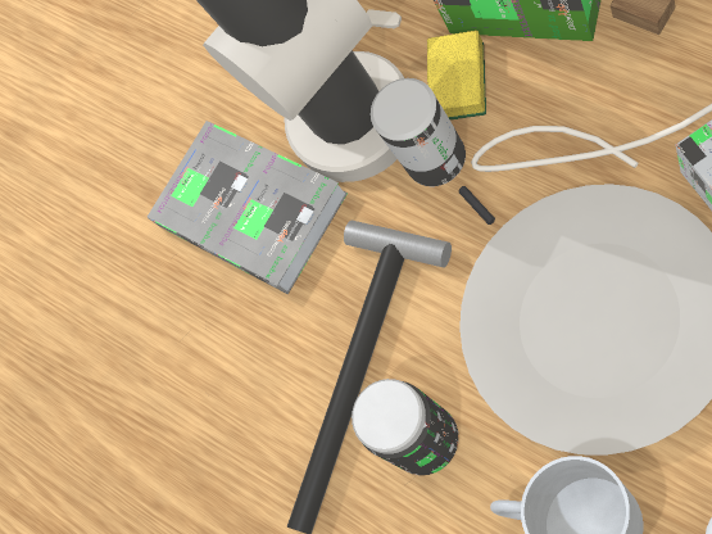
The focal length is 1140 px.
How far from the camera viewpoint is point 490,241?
112.7 cm

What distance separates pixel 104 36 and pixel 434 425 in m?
0.69

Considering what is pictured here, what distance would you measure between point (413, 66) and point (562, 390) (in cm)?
40.3

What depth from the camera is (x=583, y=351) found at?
107.4 centimetres

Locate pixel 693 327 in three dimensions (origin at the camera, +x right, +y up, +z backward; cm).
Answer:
(31.4, -5.7, -104.1)

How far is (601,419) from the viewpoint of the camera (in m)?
1.04

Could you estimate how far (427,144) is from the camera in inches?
43.38

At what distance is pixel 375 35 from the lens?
127.5 centimetres

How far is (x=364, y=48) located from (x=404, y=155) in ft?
0.68

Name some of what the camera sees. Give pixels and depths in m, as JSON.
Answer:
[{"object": "sponge", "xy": [458, 73], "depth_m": 1.190}, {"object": "USB stick", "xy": [384, 18], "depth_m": 1.268}]

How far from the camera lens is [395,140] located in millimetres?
1087

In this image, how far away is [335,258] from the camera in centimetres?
120.1

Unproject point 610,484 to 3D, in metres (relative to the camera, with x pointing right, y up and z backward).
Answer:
(0.232, -0.199, -1.025)

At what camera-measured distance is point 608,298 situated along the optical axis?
1.08 meters
